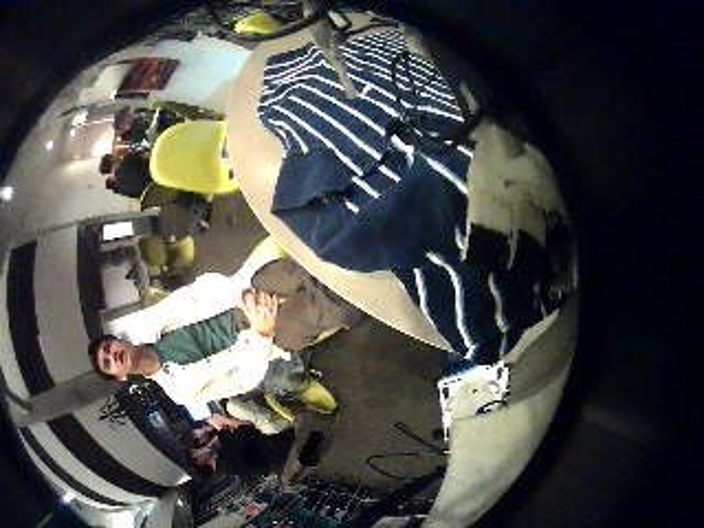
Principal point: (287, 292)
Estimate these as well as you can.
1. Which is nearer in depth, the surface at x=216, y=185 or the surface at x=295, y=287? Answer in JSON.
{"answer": "surface at x=295, y=287"}
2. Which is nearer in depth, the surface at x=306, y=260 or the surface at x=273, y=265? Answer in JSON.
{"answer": "surface at x=306, y=260"}
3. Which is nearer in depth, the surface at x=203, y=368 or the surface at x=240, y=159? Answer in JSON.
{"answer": "surface at x=240, y=159"}
